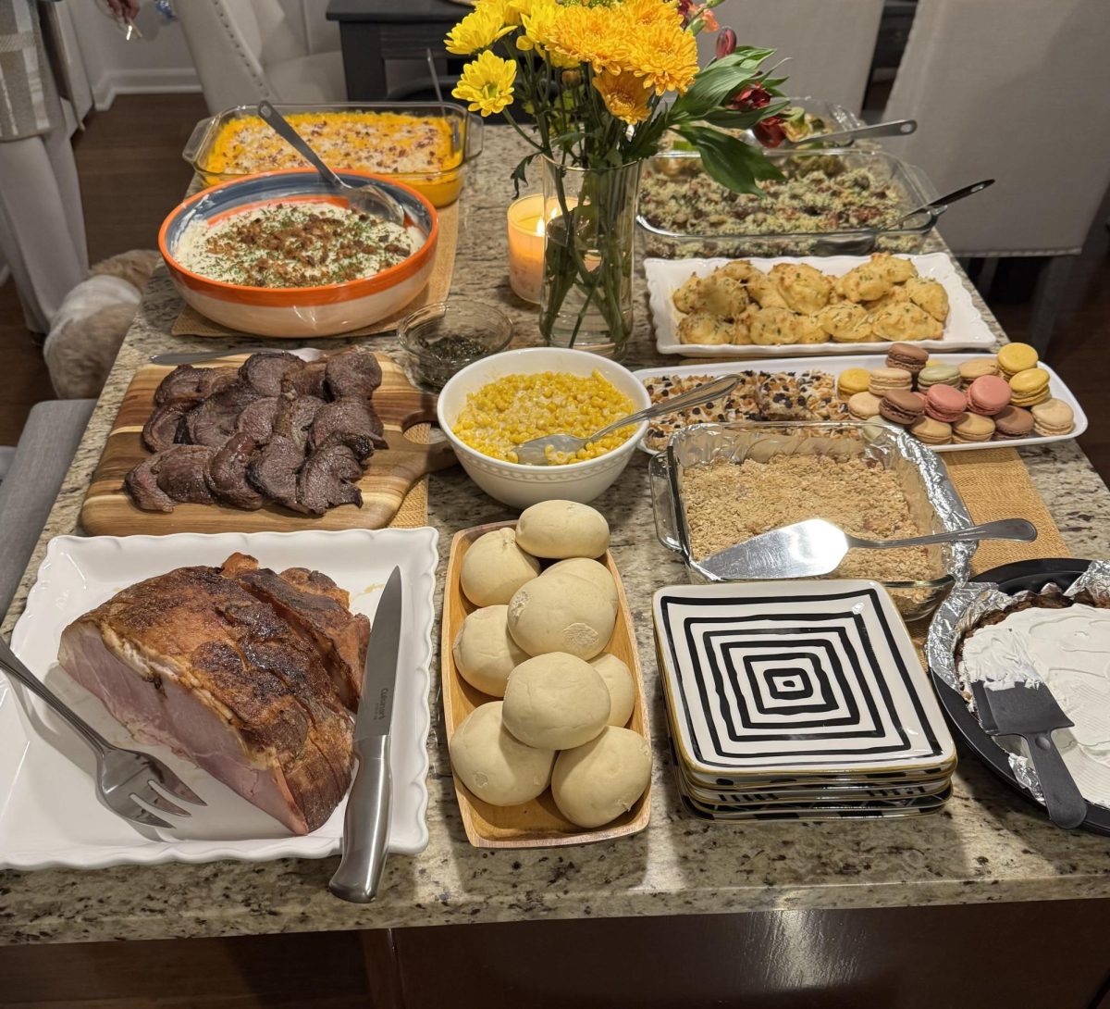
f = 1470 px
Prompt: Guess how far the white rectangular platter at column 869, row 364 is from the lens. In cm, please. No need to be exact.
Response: 148cm or so.

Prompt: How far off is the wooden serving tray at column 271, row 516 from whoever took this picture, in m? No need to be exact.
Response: It's 1.30m away.

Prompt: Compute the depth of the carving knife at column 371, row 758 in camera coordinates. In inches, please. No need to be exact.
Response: Roughly 41in from the viewpoint.

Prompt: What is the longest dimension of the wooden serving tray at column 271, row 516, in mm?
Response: Maybe 328mm.

